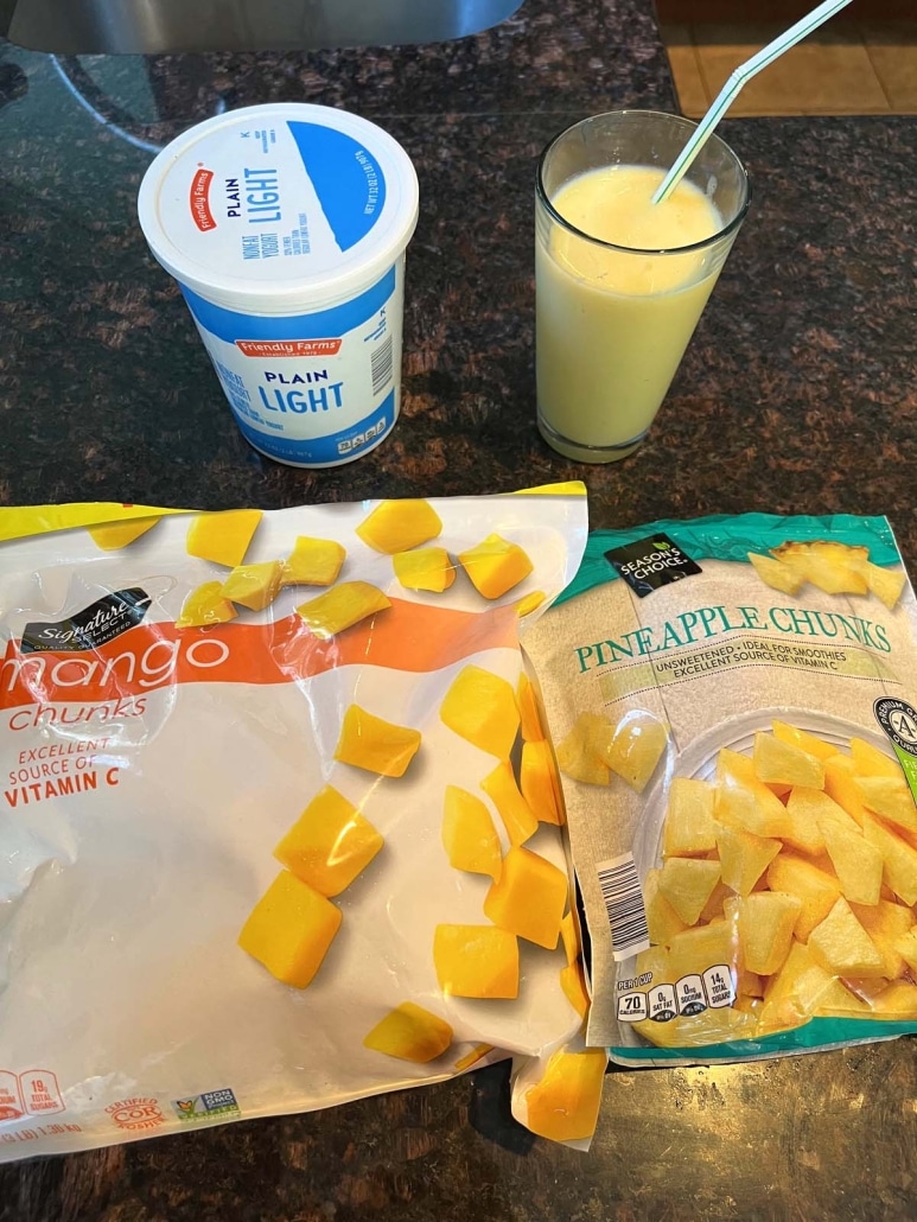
Operator: For my lab report, what is the width of the plastic yogurt container at (292,269)?
A. 9.4 centimeters
B. 38.0 centimeters
C. 18.9 centimeters
Robot: A.
Operator: Measure the glass of smoothie at (624,272) for me, longest side.
A. 30.3 centimeters
B. 7.8 centimeters
C. 15.4 centimeters
Robot: C.
Operator: What's the physical length of the plastic yogurt container at (292,269)?
A. 22.1 centimeters
B. 15.0 centimeters
Robot: B.
Operator: How wide does the glass of smoothie at (624,272) measure?
A. 7.7 centimeters
B. 14.0 centimeters
Robot: A.
Operator: Kindly provide the distance between the glass of smoothie at (624,272) and the plastic yogurt container at (292,269).
A. 8.7 centimeters
B. 20.1 centimeters
C. 13.3 centimeters
D. 30.5 centimeters
Robot: C.
